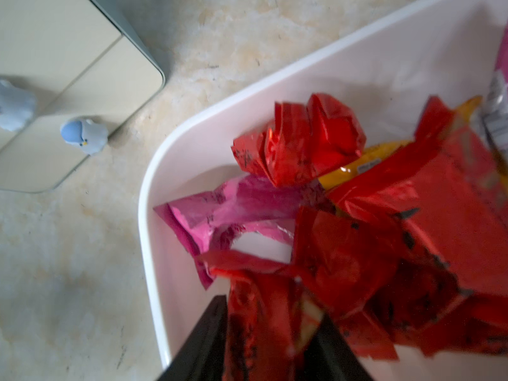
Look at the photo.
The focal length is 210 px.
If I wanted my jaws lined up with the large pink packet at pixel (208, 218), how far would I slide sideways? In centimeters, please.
Estimate: 2.6 centimeters to the left.
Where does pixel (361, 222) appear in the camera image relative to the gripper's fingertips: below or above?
Pixel (361, 222) appears above the gripper's fingertips in the camera image.
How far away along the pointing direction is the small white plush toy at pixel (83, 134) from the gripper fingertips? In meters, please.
0.114 meters along the approach axis.
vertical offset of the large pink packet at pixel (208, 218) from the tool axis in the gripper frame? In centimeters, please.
The TCP, moving up or down in the tool frame to center on the large pink packet at pixel (208, 218), needs to go 2.2 centimeters up.
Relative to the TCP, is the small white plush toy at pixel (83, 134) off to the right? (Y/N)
N.
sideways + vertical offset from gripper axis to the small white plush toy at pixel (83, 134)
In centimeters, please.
Shift 14.5 centimeters to the left and 4.5 centimeters up.
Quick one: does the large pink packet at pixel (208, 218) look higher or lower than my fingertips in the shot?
In the shot, the large pink packet at pixel (208, 218) appears higher than the fingertips.
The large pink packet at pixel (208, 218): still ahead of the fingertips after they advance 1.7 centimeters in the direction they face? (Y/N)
Y.
